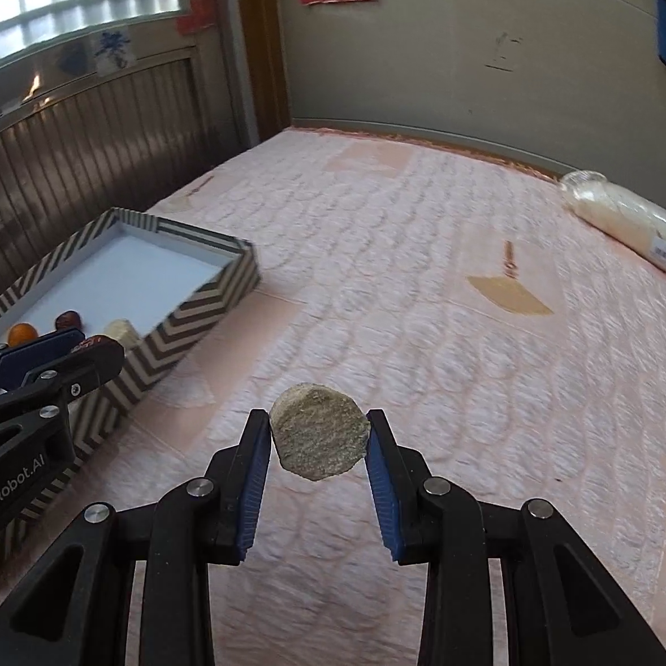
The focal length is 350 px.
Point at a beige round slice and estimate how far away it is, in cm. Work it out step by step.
Position in the image: (321, 432)
Edge pixels: (274, 442), (364, 415)
Apparent size = √((364 − 274)² + (442 − 415)²) = 94 px
Real size ≈ 3.0 cm
Distance = focal length × real size / apparent size = 350 × 3.0 / 94 = 11.2 cm
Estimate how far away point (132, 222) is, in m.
0.327
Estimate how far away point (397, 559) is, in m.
0.064
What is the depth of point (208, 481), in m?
0.078
